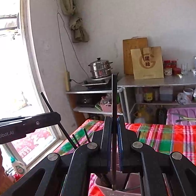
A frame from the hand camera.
pixel (166, 37) camera distance: 115 centimetres
pixel (94, 117) depth: 166 centimetres
pixel (155, 136) camera range: 47 centimetres
